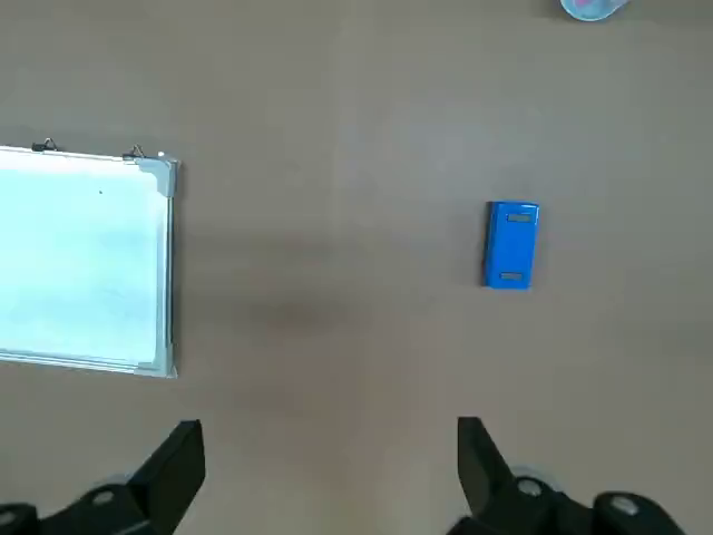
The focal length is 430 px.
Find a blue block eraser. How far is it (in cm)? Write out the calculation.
Pixel: (514, 217)
Edge pixels: (506, 288), (515, 202)
Apparent size = sqrt((515 - 506)**2 + (288 - 202)**2) = 86 px
Real size ~ 10.7 cm
Depth = focal length * real size / apparent size = 430 * 10.7 / 86 = 53.5 cm
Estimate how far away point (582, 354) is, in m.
0.582
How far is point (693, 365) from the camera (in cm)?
57.9
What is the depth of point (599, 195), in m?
0.547
